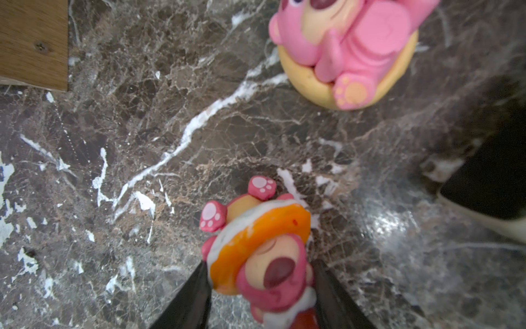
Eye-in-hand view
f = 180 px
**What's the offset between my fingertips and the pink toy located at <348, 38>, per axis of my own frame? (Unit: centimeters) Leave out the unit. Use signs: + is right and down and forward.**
[+3.1, -9.7, +1.8]

